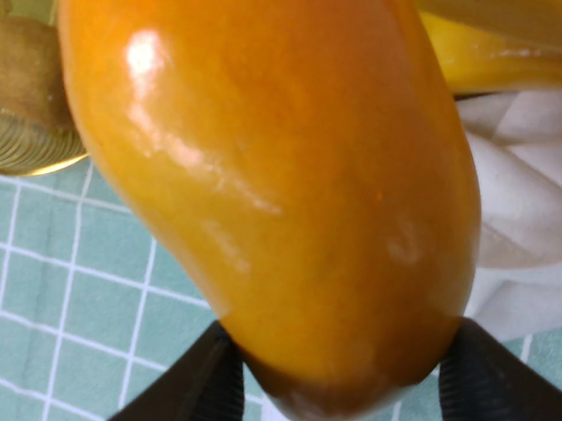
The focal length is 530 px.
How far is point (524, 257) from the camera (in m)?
0.188
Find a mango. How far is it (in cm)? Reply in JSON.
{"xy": [276, 193], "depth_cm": 7.4}
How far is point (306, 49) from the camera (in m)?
0.071
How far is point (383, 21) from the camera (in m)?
0.073
